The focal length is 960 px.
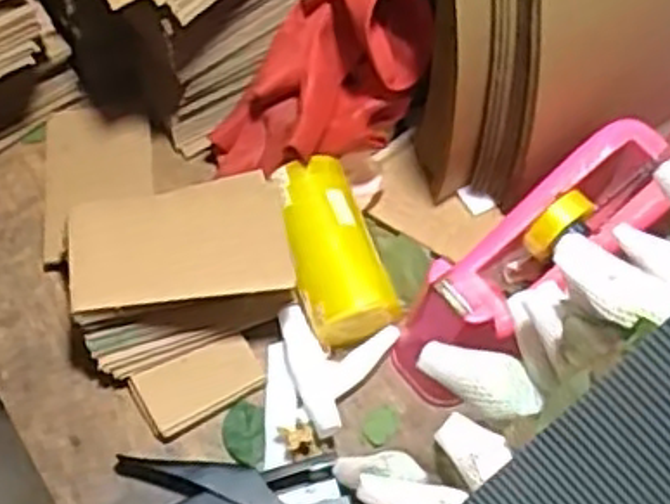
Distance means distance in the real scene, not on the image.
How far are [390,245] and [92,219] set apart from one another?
0.211 m

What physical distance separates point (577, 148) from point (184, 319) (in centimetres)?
27.7

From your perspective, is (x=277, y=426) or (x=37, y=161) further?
(x=37, y=161)

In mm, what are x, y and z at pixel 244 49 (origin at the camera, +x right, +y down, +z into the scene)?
(-65, -144, 697)

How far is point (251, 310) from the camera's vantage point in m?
0.638

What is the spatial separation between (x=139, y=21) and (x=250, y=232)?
0.509ft

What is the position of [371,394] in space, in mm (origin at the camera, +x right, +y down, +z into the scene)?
(24, 95, 639)

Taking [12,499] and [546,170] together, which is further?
[12,499]

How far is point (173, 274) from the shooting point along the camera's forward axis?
59.7cm

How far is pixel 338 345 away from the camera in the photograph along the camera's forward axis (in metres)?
0.650

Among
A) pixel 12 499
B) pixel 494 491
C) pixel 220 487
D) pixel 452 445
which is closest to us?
pixel 494 491

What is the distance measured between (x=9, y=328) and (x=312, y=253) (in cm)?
22.0

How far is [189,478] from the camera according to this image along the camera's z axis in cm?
59.6

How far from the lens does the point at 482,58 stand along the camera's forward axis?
1.943ft

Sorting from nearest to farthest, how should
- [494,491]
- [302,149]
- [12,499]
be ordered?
[494,491], [302,149], [12,499]

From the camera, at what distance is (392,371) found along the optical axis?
64.5 centimetres

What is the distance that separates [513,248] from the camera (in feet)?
2.009

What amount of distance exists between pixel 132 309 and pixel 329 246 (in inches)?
5.35

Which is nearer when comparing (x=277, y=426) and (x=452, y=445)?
(x=452, y=445)

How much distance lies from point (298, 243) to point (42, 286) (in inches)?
7.50

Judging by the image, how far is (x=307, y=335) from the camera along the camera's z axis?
65.0 cm

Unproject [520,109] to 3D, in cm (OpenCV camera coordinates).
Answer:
(11.7, -8.9, 62.3)

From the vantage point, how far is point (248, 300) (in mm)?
620
